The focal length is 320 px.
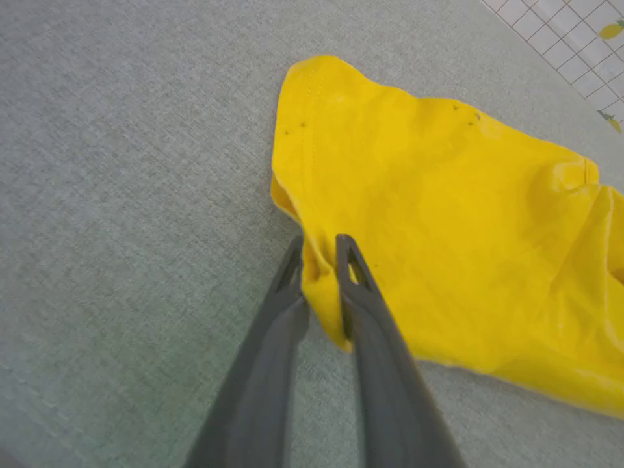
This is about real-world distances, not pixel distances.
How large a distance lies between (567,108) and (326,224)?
0.891 feet

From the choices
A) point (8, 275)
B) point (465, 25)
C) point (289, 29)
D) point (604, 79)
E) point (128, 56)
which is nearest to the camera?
point (8, 275)

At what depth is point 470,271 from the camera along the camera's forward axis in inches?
5.69

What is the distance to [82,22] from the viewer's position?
0.129 metres

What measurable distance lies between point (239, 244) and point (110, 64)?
0.094 meters

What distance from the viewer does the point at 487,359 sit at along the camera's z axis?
13.1cm

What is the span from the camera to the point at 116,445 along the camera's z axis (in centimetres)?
9.7

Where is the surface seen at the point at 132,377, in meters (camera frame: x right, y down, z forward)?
(-0.057, 0.046, 0.101)

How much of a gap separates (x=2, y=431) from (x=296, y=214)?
11.5 centimetres

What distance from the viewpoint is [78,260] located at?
4.09 inches

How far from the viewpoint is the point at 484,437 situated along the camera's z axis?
0.129 m

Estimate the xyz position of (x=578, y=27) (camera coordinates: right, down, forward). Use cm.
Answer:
(57.1, -44.2, 63.1)

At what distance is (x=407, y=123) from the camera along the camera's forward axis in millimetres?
165

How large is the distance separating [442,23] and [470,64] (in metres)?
0.043

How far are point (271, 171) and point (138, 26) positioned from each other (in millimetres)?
92

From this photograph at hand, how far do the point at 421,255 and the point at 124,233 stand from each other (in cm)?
11.7

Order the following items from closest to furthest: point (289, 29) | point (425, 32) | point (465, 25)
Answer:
point (289, 29)
point (425, 32)
point (465, 25)

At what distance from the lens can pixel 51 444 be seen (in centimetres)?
9.3

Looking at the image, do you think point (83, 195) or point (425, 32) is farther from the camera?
point (425, 32)

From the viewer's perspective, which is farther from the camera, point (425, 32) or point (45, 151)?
point (425, 32)

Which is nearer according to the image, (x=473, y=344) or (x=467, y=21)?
(x=473, y=344)

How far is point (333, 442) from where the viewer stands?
0.113 meters

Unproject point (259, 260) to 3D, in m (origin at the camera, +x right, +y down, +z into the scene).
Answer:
(-0.020, 0.010, 0.121)
